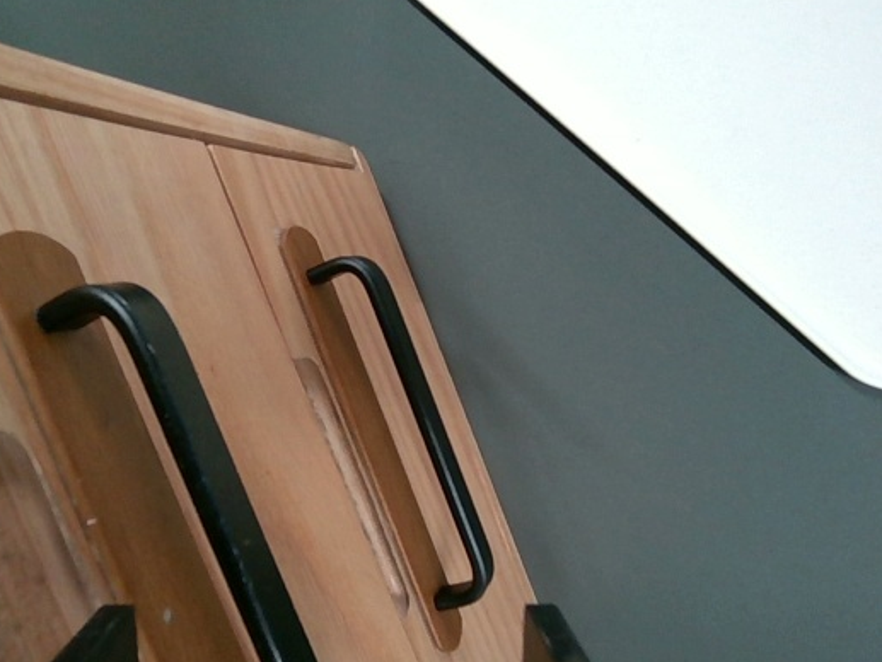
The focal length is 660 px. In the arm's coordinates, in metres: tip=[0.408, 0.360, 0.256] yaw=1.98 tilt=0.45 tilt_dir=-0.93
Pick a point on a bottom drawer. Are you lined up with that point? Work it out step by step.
Bottom drawer: at (340, 408)
Going straight down, the gripper lands at: (545, 383)
Error right in the picture ≈ -0.063 m
Error up in the picture ≈ 0.014 m (measured parallel to the ground, though from here the point appears below the landing spot)
Picture right, in the arm's axes = (cos(yaw), sin(yaw)) = (cos(1.98), sin(1.98)) = (-0.398, 0.917)
Picture up, in the arm's axes = (-sin(yaw), cos(yaw)) = (-0.917, -0.398)
Move = error right · picture right + error up · picture up = -0.063 · (-0.398, 0.917) + 0.014 · (-0.917, -0.398) = (0.012, -0.063) m
New position = tip + move = (0.408, 0.360) + (0.012, -0.063) = (0.420, 0.297) m
Length of the move = √(0.012² + (-0.063)²) = 0.064 m
Lined up (within 0.02 m)? 0.064 ≥ 0.02, so no
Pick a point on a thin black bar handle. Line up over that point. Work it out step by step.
Thin black bar handle: at (195, 476)
Going straight down, the gripper lands at: (545, 383)
Error right in the picture ≈ -0.029 m
Error up in the picture ≈ 0.033 m (measured parallel to the ground, though from here the point appears below the landing spot)
Picture right, in the arm's axes = (cos(yaw), sin(yaw)) = (cos(1.98), sin(1.98)) = (-0.398, 0.917)
Picture up, in the arm's axes = (-sin(yaw), cos(yaw)) = (-0.917, -0.398)
Move = error right · picture right + error up · picture up = -0.029 · (-0.398, 0.917) + 0.033 · (-0.917, -0.398) = (-0.019, -0.040) m
New position = tip + move = (0.408, 0.360) + (-0.019, -0.040) = (0.389, 0.320) m
Length of the move = √((-0.019)² + (-0.040)²) = 0.044 m
Lined up to begin with (within 0.02 m)? 0.044 ≥ 0.02, so no
